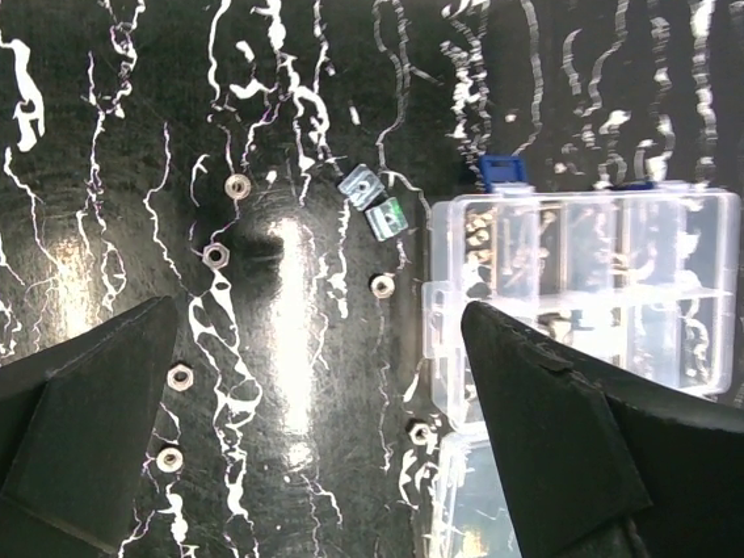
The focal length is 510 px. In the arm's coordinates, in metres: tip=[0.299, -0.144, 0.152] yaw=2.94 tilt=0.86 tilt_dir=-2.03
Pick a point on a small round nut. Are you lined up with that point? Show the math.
Small round nut: pixel (214, 255)
Spot straight below the gripper: (251, 270)
Error right in the image ≈ -0.020 m
Error up in the image ≈ 0.008 m
Image right, in the arm's axes = (cos(yaw), sin(yaw)) = (cos(2.94), sin(2.94)) = (-0.980, 0.200)
Image up, in the arm's axes = (-sin(yaw), cos(yaw)) = (-0.200, -0.980)
Move = error right × image right + error up × image up = -0.020 × (-0.980, 0.200) + 0.008 × (-0.200, -0.980) = (0.018, -0.012) m
Goal = tip + move = (0.299, -0.144) + (0.018, -0.012) = (0.317, -0.156) m
Distance to move = √(0.018² + (-0.012)²) = 0.022 m
Lined up (within 0.02 m)? 0.022 ≥ 0.02, so no
